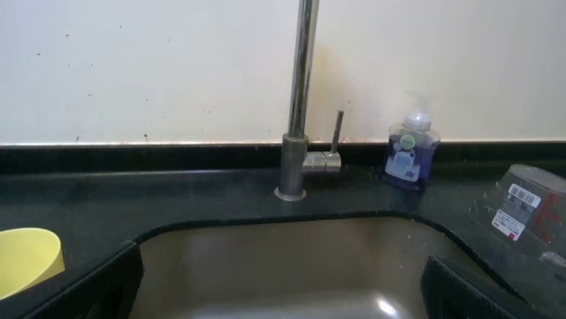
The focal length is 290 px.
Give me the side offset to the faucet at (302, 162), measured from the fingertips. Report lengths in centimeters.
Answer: right by 2.3
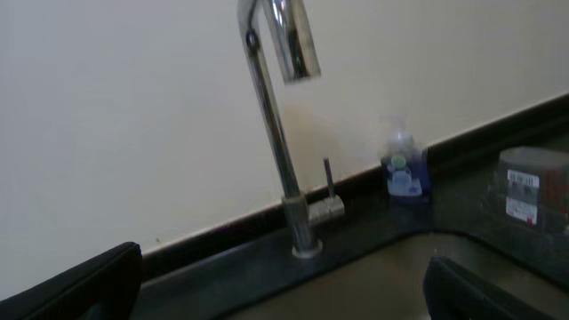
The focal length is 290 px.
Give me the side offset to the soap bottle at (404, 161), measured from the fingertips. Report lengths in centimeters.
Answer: right by 19.6
